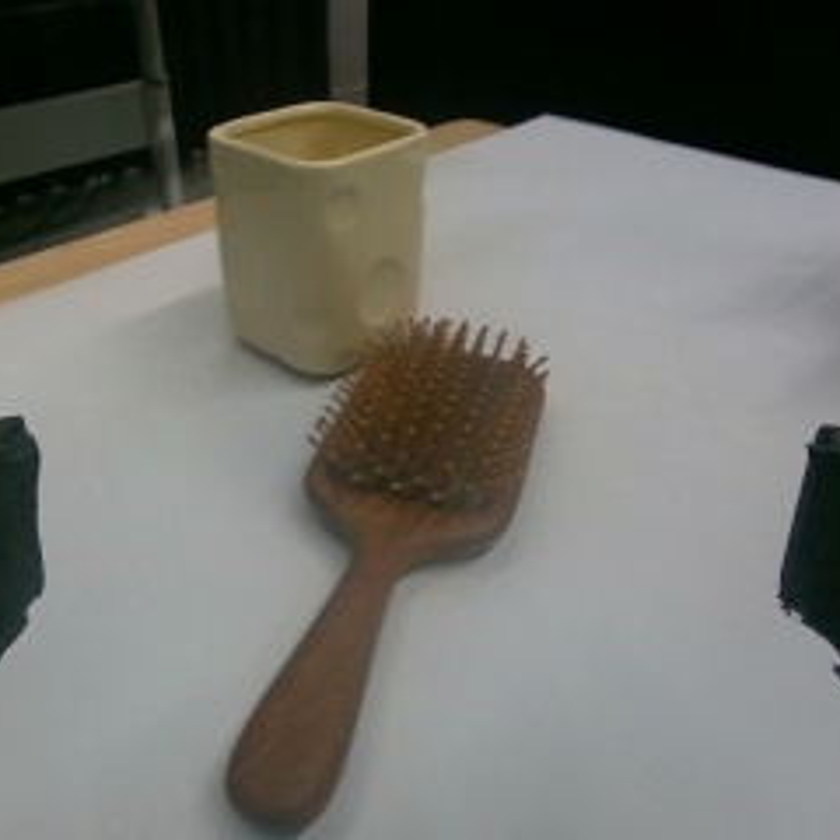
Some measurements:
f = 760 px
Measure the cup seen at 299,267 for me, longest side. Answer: 13.9 cm
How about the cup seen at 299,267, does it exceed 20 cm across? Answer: no
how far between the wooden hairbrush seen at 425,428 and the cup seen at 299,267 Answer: 9.8 cm
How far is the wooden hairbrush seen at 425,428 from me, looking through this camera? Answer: 30.4 cm
